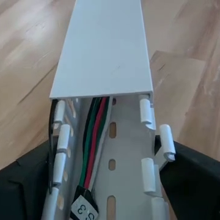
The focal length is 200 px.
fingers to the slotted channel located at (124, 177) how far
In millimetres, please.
22 mm.
